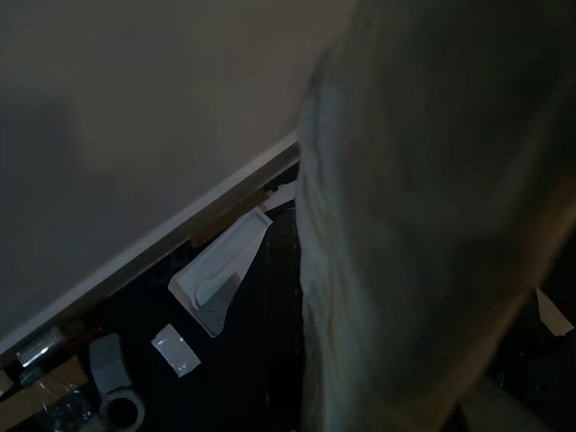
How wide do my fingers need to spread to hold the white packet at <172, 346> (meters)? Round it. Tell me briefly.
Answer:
The physical width of the white packet at <172, 346> comes out to 0.04 meters.
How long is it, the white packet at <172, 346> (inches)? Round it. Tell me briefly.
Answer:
Taking its longest dimension, the white packet at <172, 346> measures about 3 inches.
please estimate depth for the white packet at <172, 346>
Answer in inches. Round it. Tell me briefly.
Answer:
Looking through the camera, the white packet at <172, 346> is about 23 inches away.
